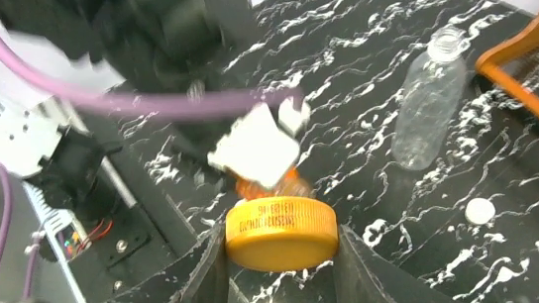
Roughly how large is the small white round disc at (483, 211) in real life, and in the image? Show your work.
Physical size ~ 3.7 cm
Endpoints: (465, 211), (494, 211)
Size in pixels = 494 - 465 = 29 px
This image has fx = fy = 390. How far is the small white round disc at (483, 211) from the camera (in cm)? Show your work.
Depth = focal length * physical size / size in pixels = 390 * 3.7 / 29 = 49.8 cm
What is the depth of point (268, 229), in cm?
11.9
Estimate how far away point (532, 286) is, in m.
0.45
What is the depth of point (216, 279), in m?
0.12
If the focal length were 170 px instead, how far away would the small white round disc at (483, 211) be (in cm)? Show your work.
Depth = focal length * physical size / size in pixels = 170 * 3.7 / 29 = 21.7 cm
